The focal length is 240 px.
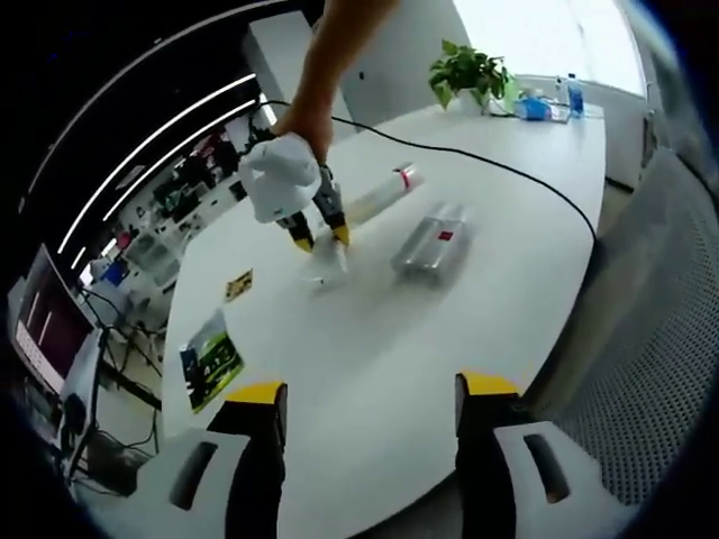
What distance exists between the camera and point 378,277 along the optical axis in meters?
0.28

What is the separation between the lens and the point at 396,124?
1.03m

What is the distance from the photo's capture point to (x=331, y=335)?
0.24 m

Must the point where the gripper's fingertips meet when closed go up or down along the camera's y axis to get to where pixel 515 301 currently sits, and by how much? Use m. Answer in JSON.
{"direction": "up", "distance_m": 0.021}

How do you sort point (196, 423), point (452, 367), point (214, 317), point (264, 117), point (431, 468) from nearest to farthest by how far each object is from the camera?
point (431, 468) → point (452, 367) → point (196, 423) → point (214, 317) → point (264, 117)

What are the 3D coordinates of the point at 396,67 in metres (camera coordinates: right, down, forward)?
(0.397, -2.474, 2.123)

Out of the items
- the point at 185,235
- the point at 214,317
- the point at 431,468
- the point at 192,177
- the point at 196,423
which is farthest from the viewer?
the point at 192,177

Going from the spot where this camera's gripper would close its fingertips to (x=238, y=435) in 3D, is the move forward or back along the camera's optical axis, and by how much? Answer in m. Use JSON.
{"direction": "back", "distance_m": 0.068}

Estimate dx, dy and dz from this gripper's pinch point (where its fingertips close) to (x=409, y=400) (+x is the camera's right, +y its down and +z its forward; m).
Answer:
(0.039, 0.052, 0.041)

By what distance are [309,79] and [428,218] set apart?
21.8cm

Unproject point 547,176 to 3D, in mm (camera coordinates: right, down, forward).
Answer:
(327, -165, 306)

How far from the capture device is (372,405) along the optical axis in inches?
6.76

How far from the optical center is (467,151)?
483mm

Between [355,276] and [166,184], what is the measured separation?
516.2cm

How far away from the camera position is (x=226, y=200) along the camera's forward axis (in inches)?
77.08

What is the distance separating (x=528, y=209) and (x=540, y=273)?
125mm

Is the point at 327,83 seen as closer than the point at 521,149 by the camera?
Yes

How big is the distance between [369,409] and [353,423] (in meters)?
0.02

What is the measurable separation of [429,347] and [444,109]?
1.32m

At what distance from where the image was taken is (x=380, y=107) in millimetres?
2765

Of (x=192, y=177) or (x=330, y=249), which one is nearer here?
(x=330, y=249)

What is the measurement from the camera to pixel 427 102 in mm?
2243

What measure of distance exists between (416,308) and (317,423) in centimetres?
14.4

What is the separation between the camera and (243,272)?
42.4 cm

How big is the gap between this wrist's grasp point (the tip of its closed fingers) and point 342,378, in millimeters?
91

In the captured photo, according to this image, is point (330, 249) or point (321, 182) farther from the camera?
point (330, 249)

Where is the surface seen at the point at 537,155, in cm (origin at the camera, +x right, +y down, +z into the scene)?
(38.0, -25.0, 37.3)
